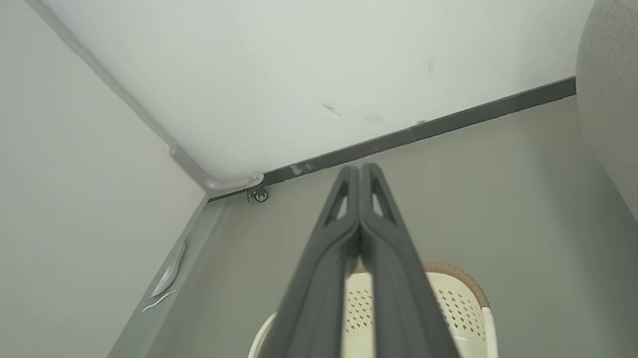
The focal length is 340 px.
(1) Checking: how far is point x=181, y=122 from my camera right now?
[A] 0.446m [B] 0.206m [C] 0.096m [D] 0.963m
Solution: D
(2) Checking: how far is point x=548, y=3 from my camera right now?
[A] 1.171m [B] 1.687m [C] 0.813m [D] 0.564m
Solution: D
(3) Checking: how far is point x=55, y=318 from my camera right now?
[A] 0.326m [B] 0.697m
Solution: B
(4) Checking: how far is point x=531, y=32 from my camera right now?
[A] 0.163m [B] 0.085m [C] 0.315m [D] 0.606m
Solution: D
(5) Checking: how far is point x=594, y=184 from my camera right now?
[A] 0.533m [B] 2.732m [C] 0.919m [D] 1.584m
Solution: A
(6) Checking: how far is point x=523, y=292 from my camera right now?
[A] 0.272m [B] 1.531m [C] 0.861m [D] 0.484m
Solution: D
